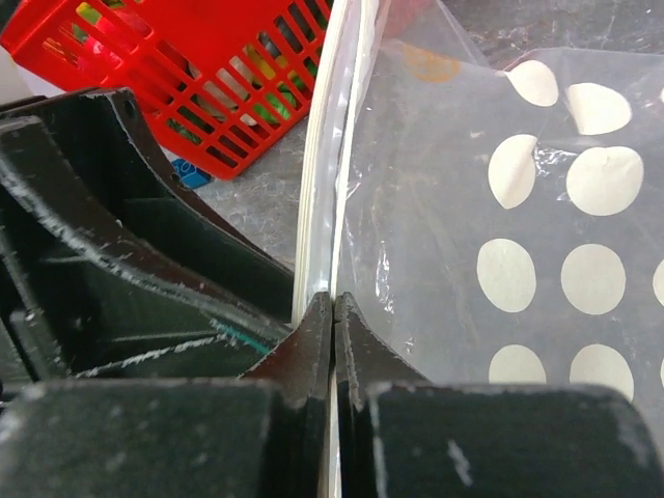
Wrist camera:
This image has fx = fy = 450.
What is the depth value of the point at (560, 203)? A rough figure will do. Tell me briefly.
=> Somewhere near 28cm.
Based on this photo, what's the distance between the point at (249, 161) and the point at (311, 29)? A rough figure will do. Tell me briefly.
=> I get 14cm.
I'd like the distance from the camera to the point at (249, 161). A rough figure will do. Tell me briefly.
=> Looks like 45cm.
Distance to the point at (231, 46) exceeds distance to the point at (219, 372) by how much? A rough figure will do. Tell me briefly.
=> Depth difference is 20cm.
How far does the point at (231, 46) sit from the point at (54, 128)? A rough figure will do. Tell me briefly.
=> Close to 24cm.
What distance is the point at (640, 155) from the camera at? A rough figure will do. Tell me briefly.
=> The depth is 28cm.
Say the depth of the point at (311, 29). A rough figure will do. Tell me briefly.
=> It's 39cm away.
